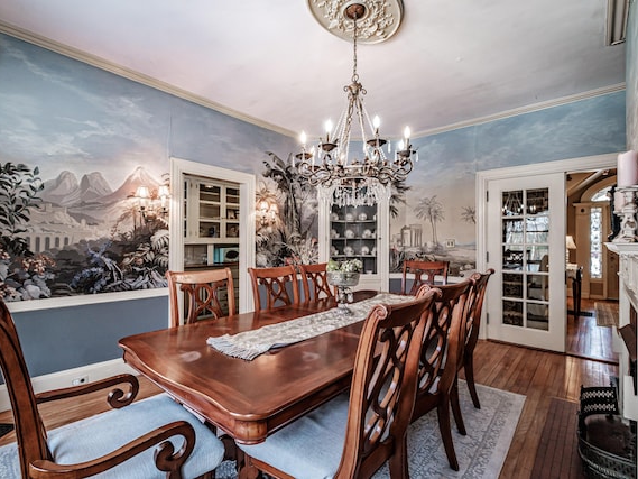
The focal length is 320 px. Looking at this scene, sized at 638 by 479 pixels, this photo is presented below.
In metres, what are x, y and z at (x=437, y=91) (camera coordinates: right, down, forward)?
(1.21, -1.52, 3.34)

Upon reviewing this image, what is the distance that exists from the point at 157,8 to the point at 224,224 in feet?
11.4

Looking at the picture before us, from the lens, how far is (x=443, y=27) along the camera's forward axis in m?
2.33

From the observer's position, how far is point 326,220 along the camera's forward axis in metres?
4.93

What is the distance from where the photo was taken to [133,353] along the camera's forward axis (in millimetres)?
1469

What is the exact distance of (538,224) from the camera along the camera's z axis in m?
3.81

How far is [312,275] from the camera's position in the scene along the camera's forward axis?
3011 millimetres

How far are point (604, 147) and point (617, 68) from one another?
2.49ft

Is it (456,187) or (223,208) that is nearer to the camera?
(456,187)

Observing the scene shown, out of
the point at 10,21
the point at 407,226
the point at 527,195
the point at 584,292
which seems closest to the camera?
the point at 10,21

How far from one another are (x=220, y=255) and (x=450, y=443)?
4263 mm

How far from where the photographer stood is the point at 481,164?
4.11 metres

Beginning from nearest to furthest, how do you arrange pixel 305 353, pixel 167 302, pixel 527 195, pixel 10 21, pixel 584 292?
pixel 305 353, pixel 10 21, pixel 167 302, pixel 527 195, pixel 584 292

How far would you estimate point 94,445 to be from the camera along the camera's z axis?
46.0 inches

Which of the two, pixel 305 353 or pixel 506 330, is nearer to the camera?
pixel 305 353

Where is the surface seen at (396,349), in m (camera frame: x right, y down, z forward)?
(0.27, 0.38, 1.13)

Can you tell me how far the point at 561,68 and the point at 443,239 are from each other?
7.11 ft

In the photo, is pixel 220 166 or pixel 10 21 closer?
pixel 10 21

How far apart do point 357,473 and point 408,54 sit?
2.86 m

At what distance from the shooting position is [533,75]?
3048 millimetres

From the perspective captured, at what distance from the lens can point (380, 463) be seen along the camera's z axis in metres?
1.28

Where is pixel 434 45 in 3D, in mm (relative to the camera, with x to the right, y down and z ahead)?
(898, -1514, 2542)

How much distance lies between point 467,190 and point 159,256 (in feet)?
12.2
